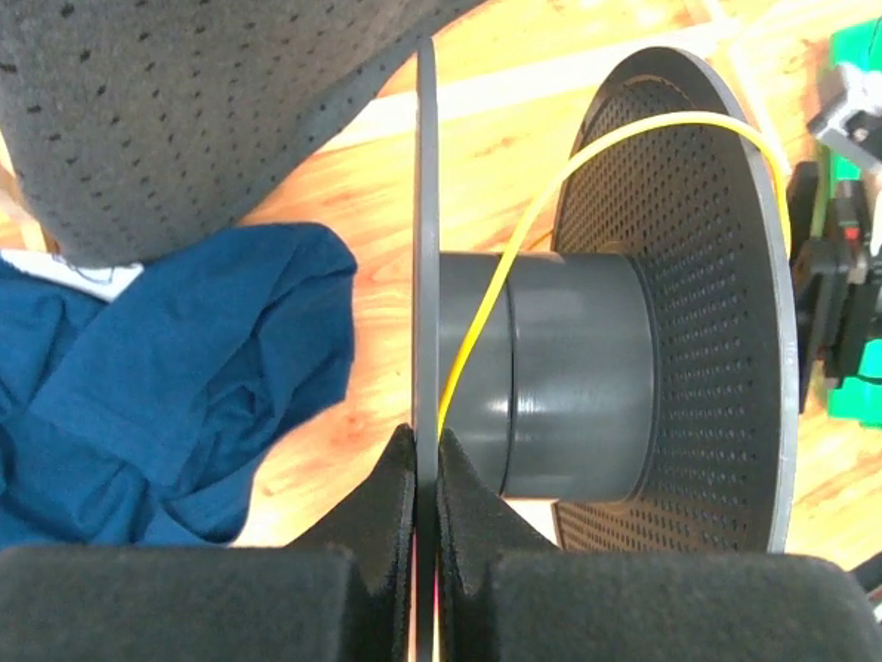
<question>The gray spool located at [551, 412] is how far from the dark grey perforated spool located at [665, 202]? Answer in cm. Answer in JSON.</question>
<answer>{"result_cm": 6.4}</answer>
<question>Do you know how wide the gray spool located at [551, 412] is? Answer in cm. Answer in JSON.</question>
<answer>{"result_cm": 5.2}</answer>
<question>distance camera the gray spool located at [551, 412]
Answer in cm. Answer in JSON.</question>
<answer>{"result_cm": 17.4}</answer>
